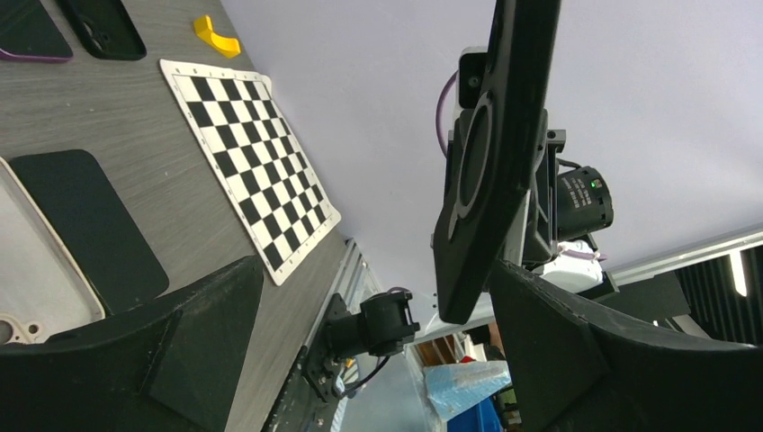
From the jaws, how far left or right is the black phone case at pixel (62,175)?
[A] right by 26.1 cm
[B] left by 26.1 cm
[B] left by 26.1 cm

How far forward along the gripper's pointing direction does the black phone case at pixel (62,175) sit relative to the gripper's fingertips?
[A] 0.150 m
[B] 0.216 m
[A] 0.150 m

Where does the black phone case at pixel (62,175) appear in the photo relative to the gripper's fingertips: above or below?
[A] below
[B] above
[B] above

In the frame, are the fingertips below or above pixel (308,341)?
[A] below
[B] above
[B] above

